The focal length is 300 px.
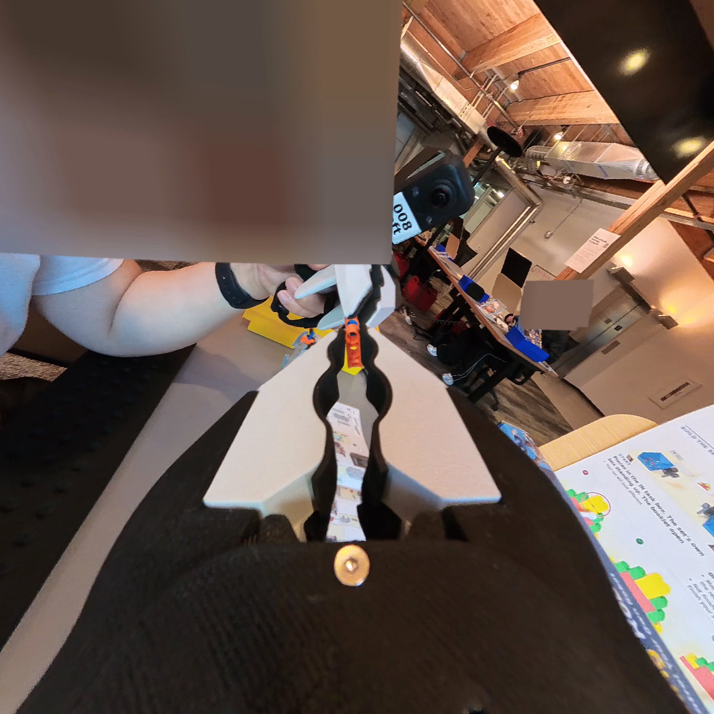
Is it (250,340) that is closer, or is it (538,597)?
(538,597)

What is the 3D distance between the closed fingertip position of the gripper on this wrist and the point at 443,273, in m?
3.576

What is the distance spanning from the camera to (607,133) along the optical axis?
4540 mm

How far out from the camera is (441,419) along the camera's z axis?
8.4 cm

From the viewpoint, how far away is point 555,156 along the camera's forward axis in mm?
4581

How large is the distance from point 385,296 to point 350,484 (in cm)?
36.1

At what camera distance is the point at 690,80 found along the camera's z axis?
221.8 cm

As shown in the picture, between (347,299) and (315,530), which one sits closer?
(347,299)

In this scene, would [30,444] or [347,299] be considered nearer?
[347,299]

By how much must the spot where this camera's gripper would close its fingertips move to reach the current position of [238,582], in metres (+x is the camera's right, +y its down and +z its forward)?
(-0.017, 0.049, -0.105)

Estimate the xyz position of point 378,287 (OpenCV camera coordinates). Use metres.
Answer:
(0.014, -0.046, 0.198)

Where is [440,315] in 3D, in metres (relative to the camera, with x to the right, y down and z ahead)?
(1.026, -0.510, 3.683)

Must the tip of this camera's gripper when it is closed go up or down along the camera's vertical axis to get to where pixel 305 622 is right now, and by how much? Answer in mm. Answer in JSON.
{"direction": "down", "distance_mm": 52}

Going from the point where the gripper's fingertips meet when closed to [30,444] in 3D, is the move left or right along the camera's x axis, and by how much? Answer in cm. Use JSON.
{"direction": "left", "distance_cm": 30.0}

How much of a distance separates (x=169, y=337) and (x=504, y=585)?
403 millimetres

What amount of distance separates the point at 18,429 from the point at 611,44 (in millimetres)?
3509

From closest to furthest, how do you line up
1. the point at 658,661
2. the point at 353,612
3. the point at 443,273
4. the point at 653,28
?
the point at 353,612, the point at 658,661, the point at 653,28, the point at 443,273

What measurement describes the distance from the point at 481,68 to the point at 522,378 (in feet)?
16.179

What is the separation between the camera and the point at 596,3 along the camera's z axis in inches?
76.13

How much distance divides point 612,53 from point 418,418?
3.414 metres

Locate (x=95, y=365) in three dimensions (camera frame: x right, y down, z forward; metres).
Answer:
(-0.317, 0.010, 0.363)

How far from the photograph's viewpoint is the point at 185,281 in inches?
13.33

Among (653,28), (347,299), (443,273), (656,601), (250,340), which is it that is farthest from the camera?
(443,273)

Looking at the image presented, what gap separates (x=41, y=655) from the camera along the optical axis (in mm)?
214

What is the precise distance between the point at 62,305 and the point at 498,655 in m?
0.441

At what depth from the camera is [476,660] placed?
4.1 centimetres

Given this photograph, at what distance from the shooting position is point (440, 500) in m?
0.064
